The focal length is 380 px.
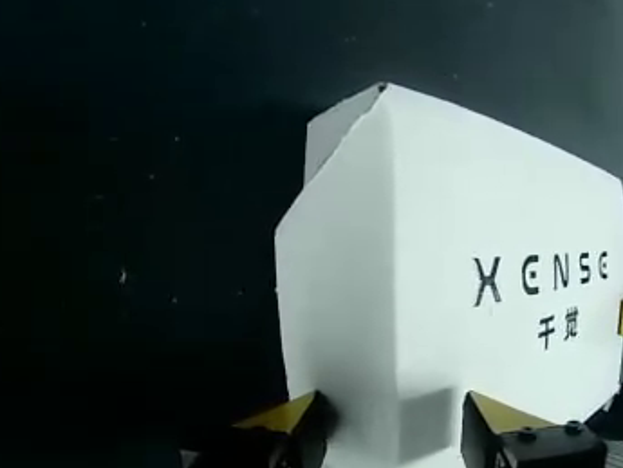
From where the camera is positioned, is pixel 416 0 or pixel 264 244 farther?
pixel 416 0

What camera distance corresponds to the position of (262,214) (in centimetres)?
12.4

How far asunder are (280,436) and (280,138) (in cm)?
9.1

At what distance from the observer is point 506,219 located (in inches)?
4.62

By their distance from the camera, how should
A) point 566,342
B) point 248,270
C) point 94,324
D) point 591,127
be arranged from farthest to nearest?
1. point 591,127
2. point 566,342
3. point 248,270
4. point 94,324

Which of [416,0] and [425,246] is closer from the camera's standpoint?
[425,246]

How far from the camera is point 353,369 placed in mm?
105

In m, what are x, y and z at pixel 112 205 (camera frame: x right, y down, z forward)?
(-0.060, -0.009, 0.102)

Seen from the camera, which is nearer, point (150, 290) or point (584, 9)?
point (150, 290)

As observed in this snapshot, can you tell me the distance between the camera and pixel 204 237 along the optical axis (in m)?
0.12

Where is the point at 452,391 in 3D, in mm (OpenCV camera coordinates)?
(42, 49, 105)

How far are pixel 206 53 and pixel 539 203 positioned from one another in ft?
0.43

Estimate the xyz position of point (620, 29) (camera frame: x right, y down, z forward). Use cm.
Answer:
(33.8, -25.7, 28.8)

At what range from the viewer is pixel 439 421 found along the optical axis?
0.10 m

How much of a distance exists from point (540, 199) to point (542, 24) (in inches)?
6.54

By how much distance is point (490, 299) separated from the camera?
4.46 inches

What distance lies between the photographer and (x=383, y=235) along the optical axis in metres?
0.10

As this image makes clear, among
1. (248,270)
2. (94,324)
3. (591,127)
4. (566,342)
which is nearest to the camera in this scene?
(94,324)

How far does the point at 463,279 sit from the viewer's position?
107 mm

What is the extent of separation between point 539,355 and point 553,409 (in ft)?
0.13

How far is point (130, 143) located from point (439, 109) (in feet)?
0.30

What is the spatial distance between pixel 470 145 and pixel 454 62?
3.02 inches

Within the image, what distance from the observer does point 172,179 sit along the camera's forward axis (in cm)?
11.0
